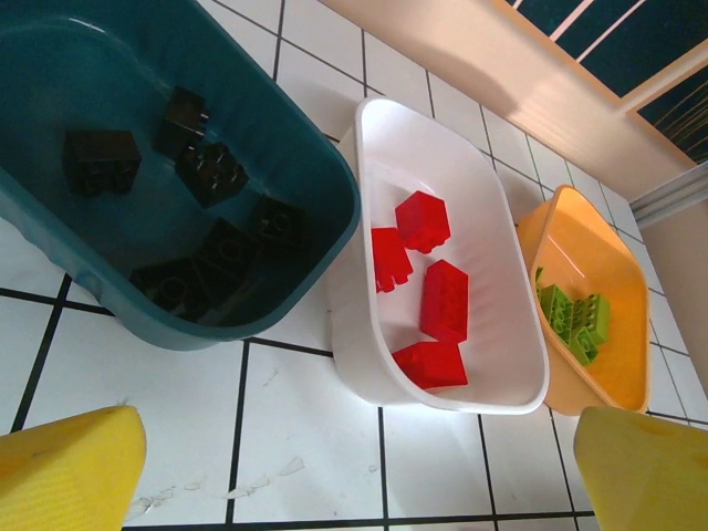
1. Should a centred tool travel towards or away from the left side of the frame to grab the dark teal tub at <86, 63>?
towards
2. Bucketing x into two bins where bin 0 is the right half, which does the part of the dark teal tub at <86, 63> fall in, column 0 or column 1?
column 1
